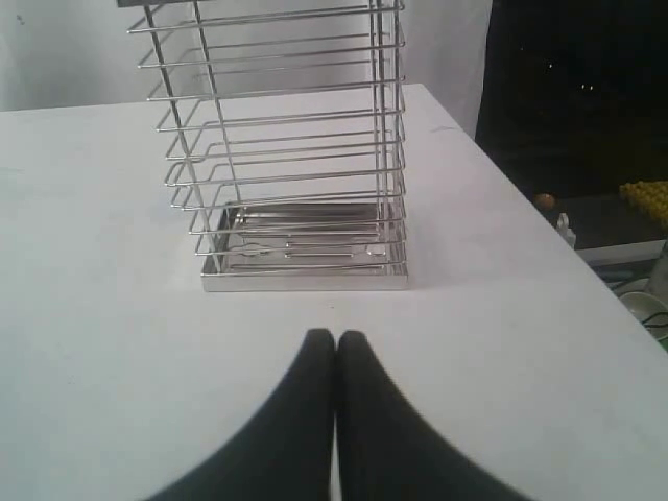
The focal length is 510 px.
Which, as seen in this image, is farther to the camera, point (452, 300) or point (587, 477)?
point (452, 300)

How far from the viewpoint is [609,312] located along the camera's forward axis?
1.192 feet

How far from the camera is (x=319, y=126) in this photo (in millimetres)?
655

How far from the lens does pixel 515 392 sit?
0.312 metres

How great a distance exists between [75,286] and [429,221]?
0.300 meters

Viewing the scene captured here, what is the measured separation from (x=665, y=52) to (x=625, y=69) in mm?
109

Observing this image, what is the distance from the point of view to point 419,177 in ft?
1.752

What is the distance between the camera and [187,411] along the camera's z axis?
311 mm

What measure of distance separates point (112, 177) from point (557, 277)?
0.449 metres

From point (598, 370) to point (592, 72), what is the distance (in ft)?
4.460

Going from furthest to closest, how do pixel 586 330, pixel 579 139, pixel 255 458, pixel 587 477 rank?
1. pixel 579 139
2. pixel 586 330
3. pixel 587 477
4. pixel 255 458

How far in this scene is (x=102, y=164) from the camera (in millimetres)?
583

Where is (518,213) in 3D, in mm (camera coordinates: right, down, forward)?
(169, -12, 471)

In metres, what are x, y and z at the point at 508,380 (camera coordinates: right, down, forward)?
(0.109, 0.095, 0.319)

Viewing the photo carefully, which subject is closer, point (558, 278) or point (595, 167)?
point (558, 278)

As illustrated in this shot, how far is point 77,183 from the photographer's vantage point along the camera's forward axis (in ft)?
1.805

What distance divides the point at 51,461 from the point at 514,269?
1.098 feet

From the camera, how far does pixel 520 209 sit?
18.81 inches

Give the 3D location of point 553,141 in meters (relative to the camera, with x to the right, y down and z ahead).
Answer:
(0.659, -0.253, 1.544)

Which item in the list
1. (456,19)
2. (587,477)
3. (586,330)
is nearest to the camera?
(587,477)

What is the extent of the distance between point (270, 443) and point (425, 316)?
1.017ft

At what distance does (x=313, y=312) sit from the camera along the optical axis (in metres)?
0.375
